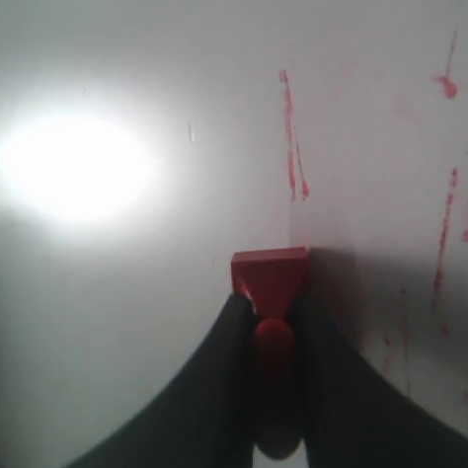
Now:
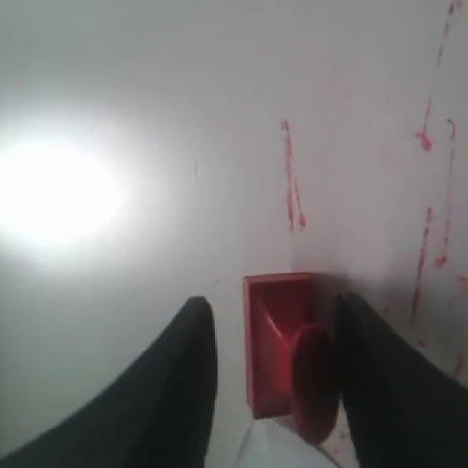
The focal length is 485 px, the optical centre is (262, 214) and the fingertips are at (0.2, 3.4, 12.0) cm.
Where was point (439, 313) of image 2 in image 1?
out of view
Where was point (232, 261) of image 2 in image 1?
[229, 234]
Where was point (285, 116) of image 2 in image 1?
[284, 64]
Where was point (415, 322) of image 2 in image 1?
[437, 307]
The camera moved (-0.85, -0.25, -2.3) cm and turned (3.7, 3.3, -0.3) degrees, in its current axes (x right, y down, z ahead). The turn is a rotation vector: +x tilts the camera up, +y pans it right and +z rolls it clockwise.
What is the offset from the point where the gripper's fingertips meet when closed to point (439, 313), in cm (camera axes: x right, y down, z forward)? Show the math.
Same point in image 1: out of view, so can't triangulate
Estimated depth ≈ 12.3 cm
Right of the camera = (x − centre x) × depth ÷ focal length = (439 − 262) × 12.3 ÷ 485 = 4.5 cm
Down from the camera = (y − centre y) × depth ÷ focal length = (313 − 214) × 12.3 ÷ 485 = 2.5 cm
From the fingertips = (right, down, depth) − fingertips = (4.5, 2.5, 12.3) − (0.2, 3.4, 12.0) = (4.3, -0.9, 0.3) cm
Between the fingers? maybe
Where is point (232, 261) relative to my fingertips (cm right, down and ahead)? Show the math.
Same point in image 1: (229, 234)
Lens distortion: small
Without the rotation = (229, 234) rotated by (-3.7, -3.3, 0.3) degrees = (200, 265)
Shift in x = 200 − 232 = -32 px
Pixels from centre = 200 − 262 = -62 px
Depth = (focal length × move right − pixels from centre × move ahead) ÷ shift = (485 × (-0.85) − (-62) × (-2.3)) ÷ (-32) = (-412.25 − 142.6) ÷ (-32) = -554.85 ÷ (-32) = 17.3 cm
Right of the camera = (x − centre x) × depth ÷ focal length = (232 − 262) × 17.3 ÷ 485 = -1.1 cm
Down from the camera = (y − centre y) × depth ÷ focal length = (261 − 214) × 17.3 ÷ 485 = 1.7 cm
From the fingertips = (right, down, depth) − fingertips = (-1.1, 1.7, 17.3) − (0.2, 3.4, 12.0) = (-1.3, -1.7, 5.3) cm
Between the fingers? no
